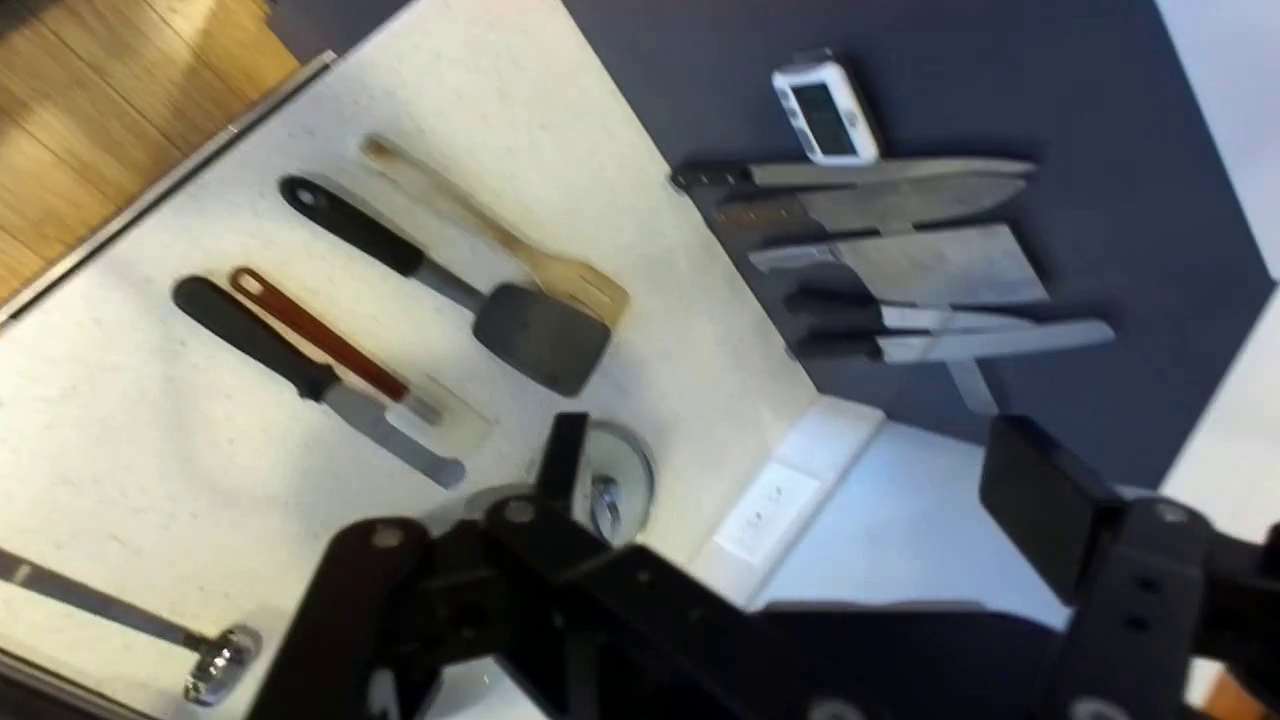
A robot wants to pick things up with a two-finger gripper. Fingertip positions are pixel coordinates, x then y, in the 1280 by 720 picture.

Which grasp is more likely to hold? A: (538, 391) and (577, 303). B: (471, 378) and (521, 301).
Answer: A

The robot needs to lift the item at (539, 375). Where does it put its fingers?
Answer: [[530, 387], [573, 301]]

